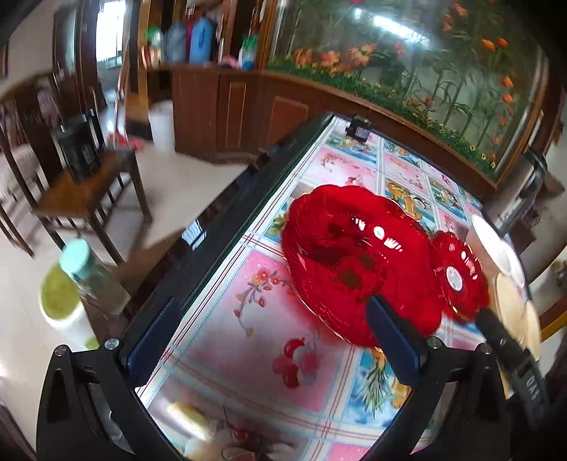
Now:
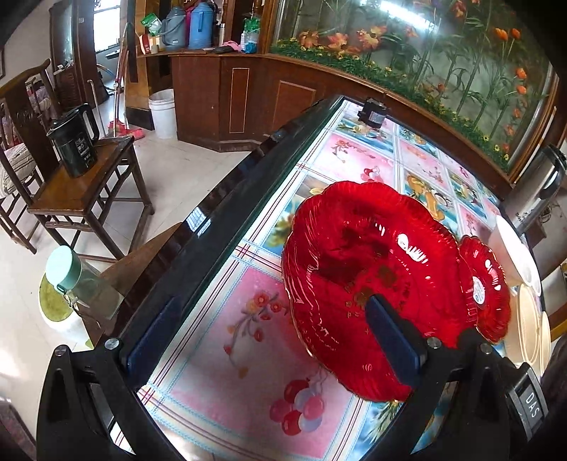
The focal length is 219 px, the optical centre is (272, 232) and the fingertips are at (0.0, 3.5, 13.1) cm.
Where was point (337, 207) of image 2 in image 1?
[323, 207]
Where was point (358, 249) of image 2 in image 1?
[342, 240]
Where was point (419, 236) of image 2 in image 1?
[395, 230]
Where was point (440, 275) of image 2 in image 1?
[415, 263]
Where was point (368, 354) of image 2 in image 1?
[353, 321]
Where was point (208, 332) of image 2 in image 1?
[220, 300]
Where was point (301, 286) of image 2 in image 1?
[296, 266]
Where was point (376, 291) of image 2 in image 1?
[357, 273]
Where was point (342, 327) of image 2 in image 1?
[330, 298]
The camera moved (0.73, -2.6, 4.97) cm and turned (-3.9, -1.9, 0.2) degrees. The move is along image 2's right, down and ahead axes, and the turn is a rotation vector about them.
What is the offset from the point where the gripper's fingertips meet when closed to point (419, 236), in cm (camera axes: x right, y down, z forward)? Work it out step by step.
Match in image 1: (395, 230)
Lens distortion: noticeable, but triangulation still works here
Without the rotation = (395, 230) rotated by (3.9, 1.9, -0.2) degrees = (405, 214)
Shift in y = 214 − 236 = -22 px
Pixels from centre = 214 − 232 = -18 px
Depth = (focal length × move down − pixels from centre × move ahead) / shift = (219 × (-2.6) − (-18) × 4.97) / (-22) = (-569.4 − (-89.46)) / (-22) = -479.94 / (-22) = 21.8 cm
Right of the camera ≈ 17.5 cm
Down from the camera ≈ 0.5 cm
From the fingertips = (right, down, depth) − fingertips = (17.5, 0.5, 21.8) − (0.0, 3.5, 13.1) = (17.5, -3.0, 8.7) cm
Would the fingertips close on that exact spot? no
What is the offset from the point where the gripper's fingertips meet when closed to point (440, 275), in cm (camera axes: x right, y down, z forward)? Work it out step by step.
Match in image 1: (415, 263)
Lens distortion: too large to triangulate
Estimated depth ≈ 19.5 cm
Right of the camera ≈ 19.5 cm
Down from the camera ≈ 5.0 cm
From the fingertips = (right, down, depth) − fingertips = (19.5, 5.0, 19.5) − (0.0, 3.5, 13.1) = (19.5, 1.5, 6.4) cm
Would the fingertips close on that exact spot? no
